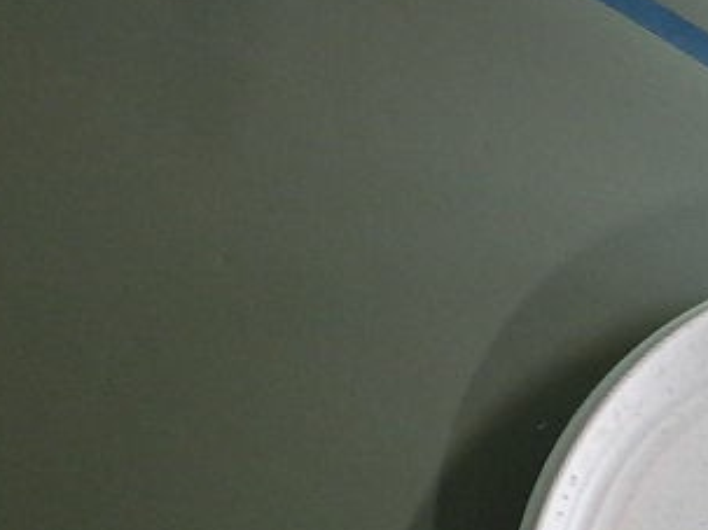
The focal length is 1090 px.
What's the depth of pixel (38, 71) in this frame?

Its depth is about 32.4 centimeters.

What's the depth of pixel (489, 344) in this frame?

Its depth is about 34.7 centimeters.

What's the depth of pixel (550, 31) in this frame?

Its depth is about 35.2 centimeters.

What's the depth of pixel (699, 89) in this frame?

Its depth is about 36.2 centimeters.

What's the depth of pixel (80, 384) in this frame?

Its depth is about 32.5 centimeters.

